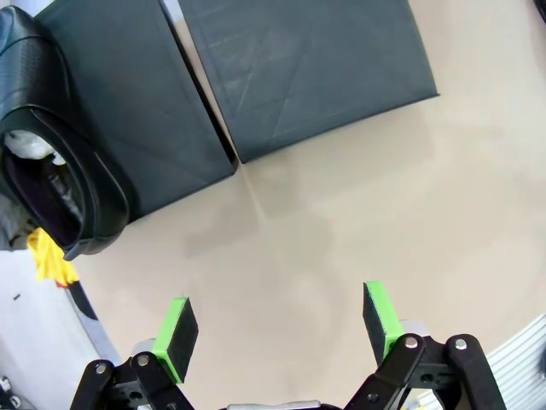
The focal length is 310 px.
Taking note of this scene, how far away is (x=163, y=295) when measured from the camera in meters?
0.350

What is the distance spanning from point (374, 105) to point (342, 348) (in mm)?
287

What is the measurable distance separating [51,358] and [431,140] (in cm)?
204.1

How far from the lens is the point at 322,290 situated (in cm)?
35.1

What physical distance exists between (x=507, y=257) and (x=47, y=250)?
101.0 centimetres

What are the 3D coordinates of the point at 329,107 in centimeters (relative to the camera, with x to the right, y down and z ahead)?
(5.1, -9.3, 26.9)

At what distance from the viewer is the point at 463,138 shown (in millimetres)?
336

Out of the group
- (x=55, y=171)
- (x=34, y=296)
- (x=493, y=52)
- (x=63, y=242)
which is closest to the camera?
(x=63, y=242)

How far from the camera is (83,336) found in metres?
1.313

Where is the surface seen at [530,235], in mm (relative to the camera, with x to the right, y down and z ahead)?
(381, 38, 346)

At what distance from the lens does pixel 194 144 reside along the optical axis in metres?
0.266

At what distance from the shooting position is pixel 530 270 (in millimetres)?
351

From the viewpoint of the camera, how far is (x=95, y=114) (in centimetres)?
24.5

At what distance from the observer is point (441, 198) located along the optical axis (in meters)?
0.342

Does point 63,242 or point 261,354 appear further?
point 261,354

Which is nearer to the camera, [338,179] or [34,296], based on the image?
[338,179]

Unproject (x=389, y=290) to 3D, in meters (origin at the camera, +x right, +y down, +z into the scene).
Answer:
(0.141, 0.099, 0.351)

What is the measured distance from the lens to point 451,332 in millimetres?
357

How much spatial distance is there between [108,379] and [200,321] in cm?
28.7

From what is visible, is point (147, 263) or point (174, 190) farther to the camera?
point (147, 263)

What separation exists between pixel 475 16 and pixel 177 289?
0.557 metres

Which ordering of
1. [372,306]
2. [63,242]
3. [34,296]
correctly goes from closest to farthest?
[372,306]
[63,242]
[34,296]

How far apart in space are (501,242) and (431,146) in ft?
0.572
